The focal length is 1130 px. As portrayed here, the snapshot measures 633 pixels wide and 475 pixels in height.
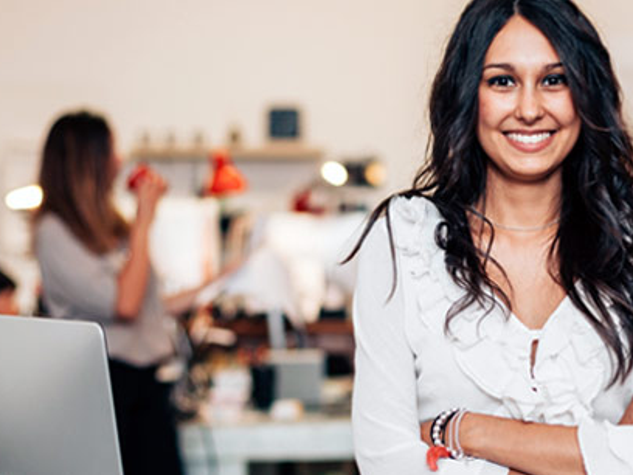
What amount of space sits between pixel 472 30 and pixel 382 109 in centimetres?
549

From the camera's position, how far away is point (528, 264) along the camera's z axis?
155 centimetres

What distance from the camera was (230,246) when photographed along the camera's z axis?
6542 millimetres

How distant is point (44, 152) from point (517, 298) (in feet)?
6.28

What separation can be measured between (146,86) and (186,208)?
1322 mm

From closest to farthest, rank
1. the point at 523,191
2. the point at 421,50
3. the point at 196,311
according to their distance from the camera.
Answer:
1. the point at 523,191
2. the point at 196,311
3. the point at 421,50

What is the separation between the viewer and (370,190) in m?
6.97

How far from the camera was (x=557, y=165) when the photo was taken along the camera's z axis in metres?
1.54

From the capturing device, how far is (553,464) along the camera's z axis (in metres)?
1.34

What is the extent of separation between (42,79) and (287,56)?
5.07 feet

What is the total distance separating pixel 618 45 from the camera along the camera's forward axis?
6663 mm

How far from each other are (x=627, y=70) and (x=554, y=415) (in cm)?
562

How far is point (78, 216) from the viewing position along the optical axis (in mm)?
3075

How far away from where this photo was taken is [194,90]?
7142mm

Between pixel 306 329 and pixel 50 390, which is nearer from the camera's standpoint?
pixel 50 390

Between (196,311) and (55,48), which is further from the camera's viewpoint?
(55,48)

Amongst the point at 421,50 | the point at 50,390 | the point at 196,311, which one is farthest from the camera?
the point at 421,50

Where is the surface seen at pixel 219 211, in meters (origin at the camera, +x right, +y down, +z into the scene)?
(-0.57, -0.15, 6.70)

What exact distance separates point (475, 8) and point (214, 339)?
354cm

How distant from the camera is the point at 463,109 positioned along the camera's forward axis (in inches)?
60.8

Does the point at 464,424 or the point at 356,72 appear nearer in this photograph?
the point at 464,424

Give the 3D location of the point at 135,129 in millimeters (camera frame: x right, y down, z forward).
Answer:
(-1120, -669, 7143)

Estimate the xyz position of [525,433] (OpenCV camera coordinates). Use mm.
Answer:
(259, 244, 1375)
